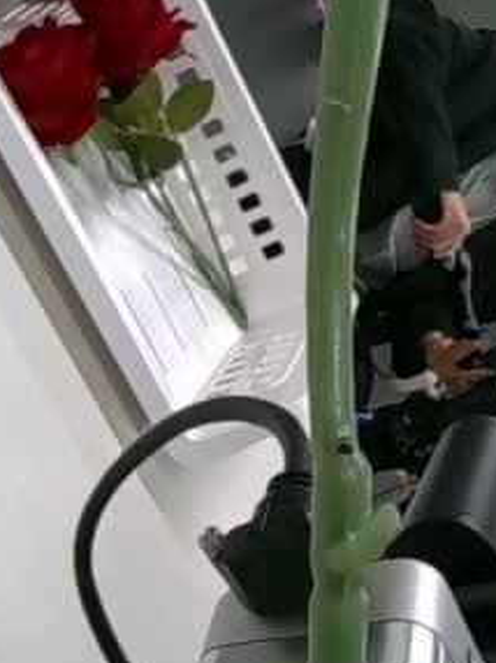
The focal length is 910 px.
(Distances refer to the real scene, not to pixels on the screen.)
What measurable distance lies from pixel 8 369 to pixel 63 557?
11.5 cm

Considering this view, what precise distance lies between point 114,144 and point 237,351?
0.228 meters

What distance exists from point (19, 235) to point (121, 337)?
96 millimetres

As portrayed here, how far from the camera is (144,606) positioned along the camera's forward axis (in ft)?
1.953

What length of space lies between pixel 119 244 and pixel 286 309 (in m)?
0.197

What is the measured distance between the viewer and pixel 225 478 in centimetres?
75.8

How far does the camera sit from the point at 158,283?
0.760m

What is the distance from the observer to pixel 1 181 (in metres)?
0.624

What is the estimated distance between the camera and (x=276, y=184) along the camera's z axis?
826 mm

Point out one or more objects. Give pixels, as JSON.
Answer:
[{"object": "stem", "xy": [341, 244]}]

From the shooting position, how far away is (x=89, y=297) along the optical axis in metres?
0.620

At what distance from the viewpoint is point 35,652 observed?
19.53 inches

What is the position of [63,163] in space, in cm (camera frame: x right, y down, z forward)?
(-13.5, -12.5, 68.0)

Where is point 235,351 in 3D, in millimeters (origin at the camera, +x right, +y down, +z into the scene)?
(-10, 17, 826)

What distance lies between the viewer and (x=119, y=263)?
714 millimetres
